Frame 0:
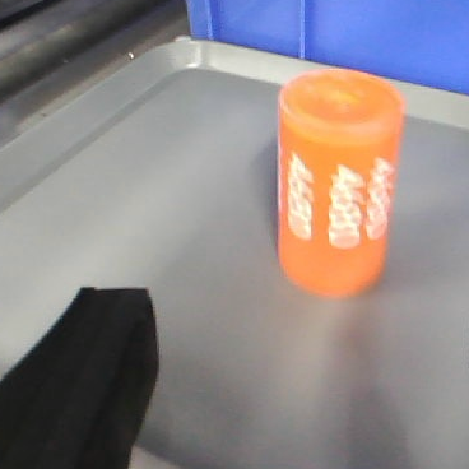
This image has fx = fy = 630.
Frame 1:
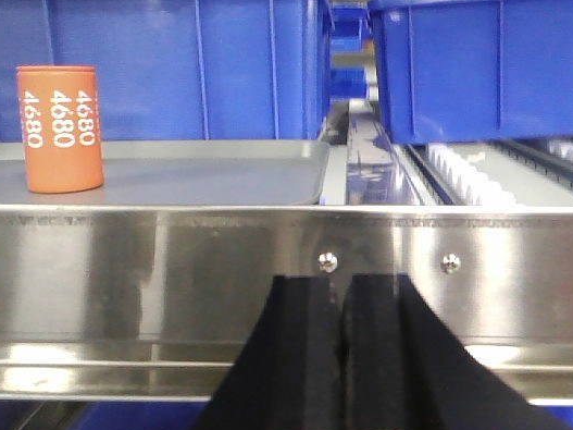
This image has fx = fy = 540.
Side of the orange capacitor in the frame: left.
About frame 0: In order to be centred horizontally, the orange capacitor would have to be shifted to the left.
